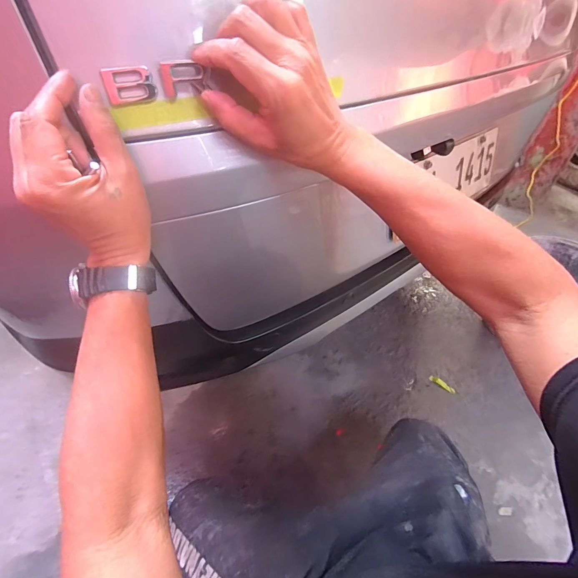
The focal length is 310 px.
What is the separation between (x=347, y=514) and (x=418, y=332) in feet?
2.605

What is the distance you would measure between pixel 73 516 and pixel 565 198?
2500mm

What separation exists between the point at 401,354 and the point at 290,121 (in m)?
1.069

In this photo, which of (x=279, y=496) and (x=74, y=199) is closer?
(x=74, y=199)

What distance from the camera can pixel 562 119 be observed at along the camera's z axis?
154.0cm

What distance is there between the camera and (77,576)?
0.208 meters

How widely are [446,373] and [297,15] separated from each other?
111.0 centimetres

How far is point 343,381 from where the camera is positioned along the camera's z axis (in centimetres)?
108.7

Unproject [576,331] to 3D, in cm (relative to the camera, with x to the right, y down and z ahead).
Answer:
(22.5, 3.3, 24.6)

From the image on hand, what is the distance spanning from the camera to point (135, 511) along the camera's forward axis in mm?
243

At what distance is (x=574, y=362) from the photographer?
23.1 centimetres

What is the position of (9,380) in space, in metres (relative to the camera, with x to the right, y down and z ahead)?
(-0.936, 0.307, 1.054)

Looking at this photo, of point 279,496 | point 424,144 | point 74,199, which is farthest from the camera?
point 424,144

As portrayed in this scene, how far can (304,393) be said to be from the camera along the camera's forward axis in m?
1.026

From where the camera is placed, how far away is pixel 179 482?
0.848 meters

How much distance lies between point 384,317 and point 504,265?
1.022 metres

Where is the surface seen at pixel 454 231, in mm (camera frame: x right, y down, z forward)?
(146, -51, 278)

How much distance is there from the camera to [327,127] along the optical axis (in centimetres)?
26.2

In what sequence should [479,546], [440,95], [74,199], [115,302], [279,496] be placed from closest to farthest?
1. [74,199]
2. [115,302]
3. [479,546]
4. [279,496]
5. [440,95]

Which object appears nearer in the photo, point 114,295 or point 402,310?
point 114,295

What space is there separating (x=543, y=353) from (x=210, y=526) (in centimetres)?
59.1

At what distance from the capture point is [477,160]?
0.693m

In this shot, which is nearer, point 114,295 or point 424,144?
point 114,295
